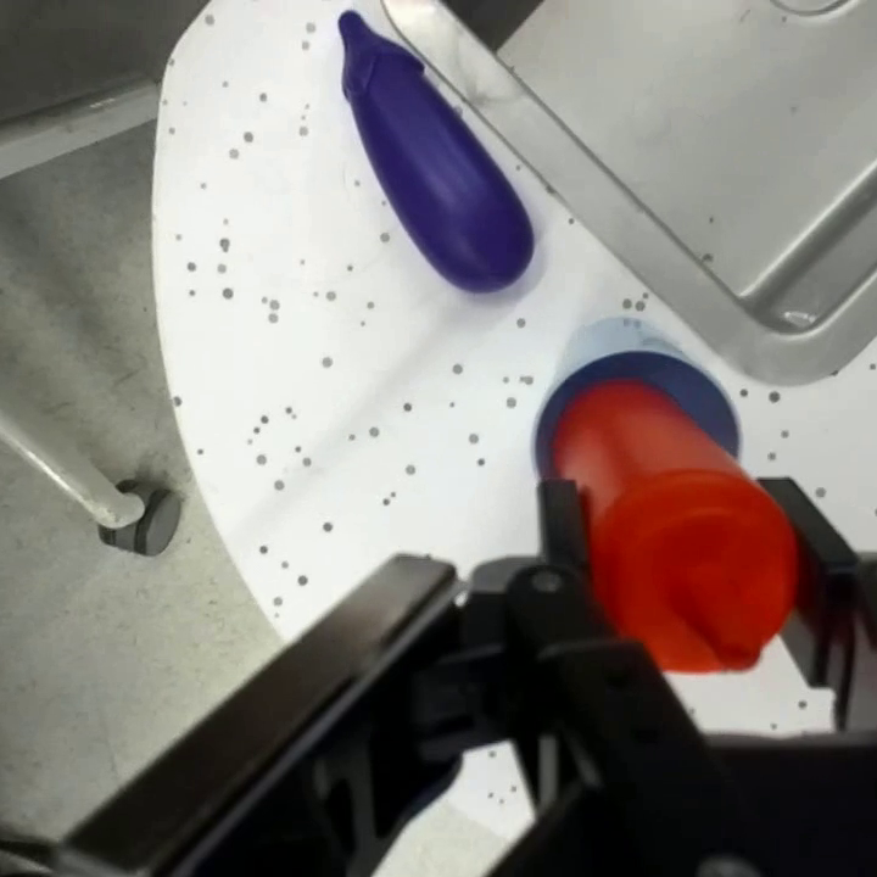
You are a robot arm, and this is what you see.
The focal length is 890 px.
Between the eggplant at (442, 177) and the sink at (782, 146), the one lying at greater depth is the sink.
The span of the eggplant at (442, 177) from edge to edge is three centimetres.
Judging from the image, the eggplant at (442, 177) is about eight centimetres long.
